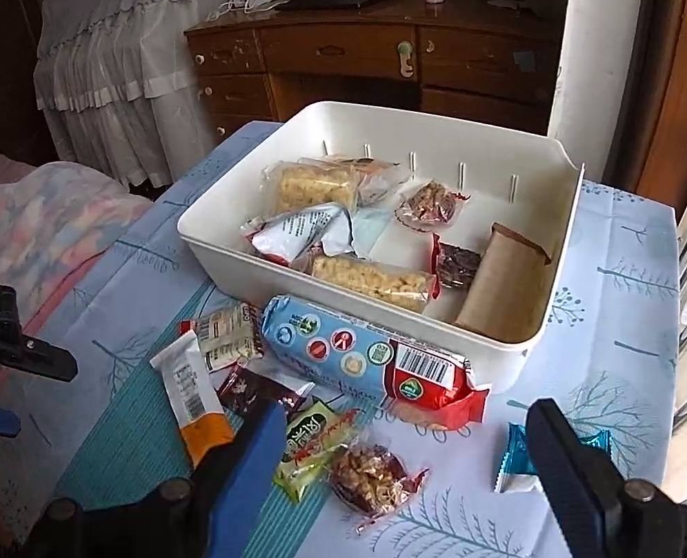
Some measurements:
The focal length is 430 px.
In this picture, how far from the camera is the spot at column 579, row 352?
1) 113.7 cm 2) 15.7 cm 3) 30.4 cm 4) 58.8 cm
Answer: 3)
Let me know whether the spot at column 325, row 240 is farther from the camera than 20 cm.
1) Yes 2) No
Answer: 1)
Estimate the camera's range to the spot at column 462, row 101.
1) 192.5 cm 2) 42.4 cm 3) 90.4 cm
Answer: 3)
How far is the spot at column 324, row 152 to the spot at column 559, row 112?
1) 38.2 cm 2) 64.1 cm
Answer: 1)
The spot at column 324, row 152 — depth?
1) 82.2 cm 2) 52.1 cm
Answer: 2)
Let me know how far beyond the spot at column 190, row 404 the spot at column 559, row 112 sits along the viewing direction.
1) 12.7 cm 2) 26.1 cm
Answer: 2)
